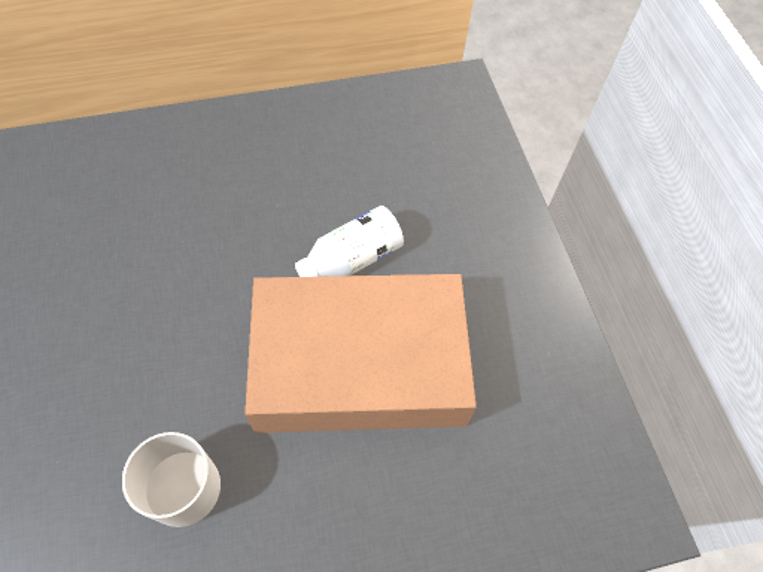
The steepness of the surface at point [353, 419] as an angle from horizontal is 90°.
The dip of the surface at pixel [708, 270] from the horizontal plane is 90°.
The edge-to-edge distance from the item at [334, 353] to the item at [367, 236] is 1cm.
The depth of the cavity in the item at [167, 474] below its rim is 6cm.
